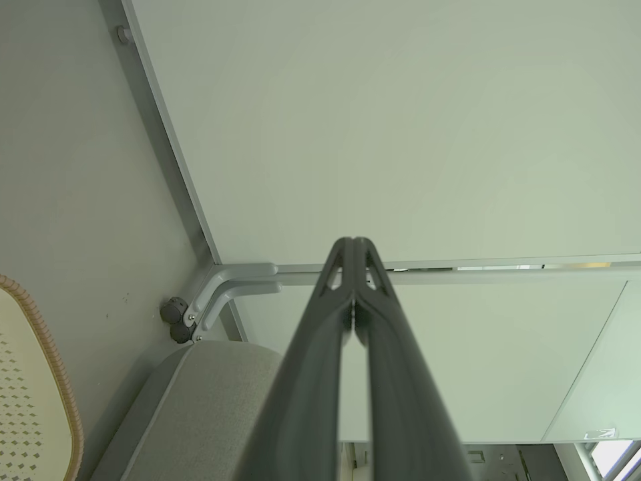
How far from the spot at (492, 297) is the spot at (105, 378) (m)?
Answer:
Around 0.958 meters
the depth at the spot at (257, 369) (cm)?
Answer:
Around 67.9 centimeters
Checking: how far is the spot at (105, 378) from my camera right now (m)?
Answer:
Around 0.650 meters
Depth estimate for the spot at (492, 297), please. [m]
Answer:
Around 0.925 meters
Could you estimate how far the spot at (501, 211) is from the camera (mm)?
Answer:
Around 765 millimeters
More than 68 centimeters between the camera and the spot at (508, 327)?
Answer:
Yes
